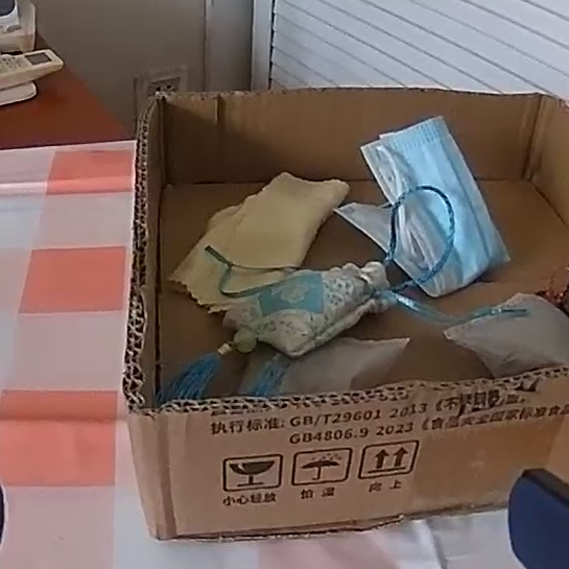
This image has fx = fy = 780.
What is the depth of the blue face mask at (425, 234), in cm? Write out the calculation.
Actual span ~ 8.5 cm
Edges: (378, 139), (453, 290)
Span in pixels = sqrt((453 - 378)**2 + (290 - 139)**2) = 169 px
Depth = focal length * actual span / span in pixels = 780 * 8.5 / 169 = 39.2 cm
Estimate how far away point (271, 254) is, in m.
0.39
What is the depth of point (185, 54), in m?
1.11
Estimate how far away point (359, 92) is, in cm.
44.7
